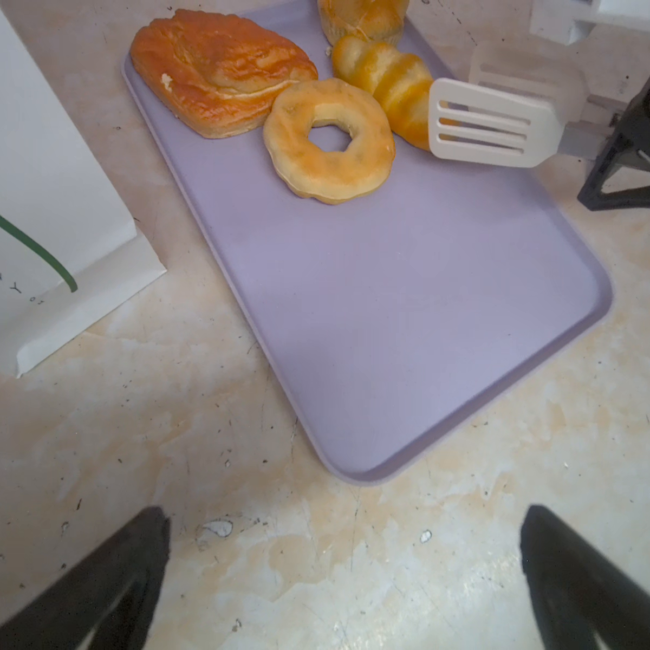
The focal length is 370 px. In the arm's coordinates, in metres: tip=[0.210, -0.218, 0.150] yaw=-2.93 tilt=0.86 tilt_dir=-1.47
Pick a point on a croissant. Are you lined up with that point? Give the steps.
Croissant: pixel (384, 84)
Where the gripper would land if lowered straight down: (311, 502)
Offset right in the picture: about 0.050 m
Offset up in the picture: about 0.294 m
Picture right, in the arm's axes = (cos(yaw), sin(yaw)) = (cos(-2.93), sin(-2.93)) = (-0.978, -0.210)
Picture up, in the arm's axes = (-sin(yaw), cos(yaw)) = (0.210, -0.978)
Move = offset right * picture right + offset up * picture up = 0.050 * (-0.978, -0.210) + 0.294 * (0.210, -0.978) = (0.013, -0.298) m
Goal = tip + move = (0.210, -0.218) + (0.013, -0.298) = (0.223, -0.516) m
Length of the move = sqrt(0.013^2 + (-0.298)^2) = 0.298 m
Lined up (within 0.02 m)? 0.298 >= 0.02, so no
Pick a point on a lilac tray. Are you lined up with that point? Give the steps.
Lilac tray: pixel (378, 309)
Where the gripper would land if lowered straight down: (311, 502)
Offset right in the picture: about 0.046 m
Offset up in the picture: about 0.120 m
Picture right, in the arm's axes = (cos(yaw), sin(yaw)) = (cos(-2.93), sin(-2.93)) = (-0.978, -0.210)
Picture up, in the arm's axes = (-sin(yaw), cos(yaw)) = (0.210, -0.978)
Move = offset right * picture right + offset up * picture up = 0.046 * (-0.978, -0.210) + 0.120 * (0.210, -0.978) = (-0.020, -0.127) m
Goal = tip + move = (0.210, -0.218) + (-0.020, -0.127) = (0.190, -0.345) m
Length of the move = sqrt((-0.020)^2 + (-0.127)^2) = 0.129 m
Lined up (within 0.02 m)? 0.129 >= 0.02, so no
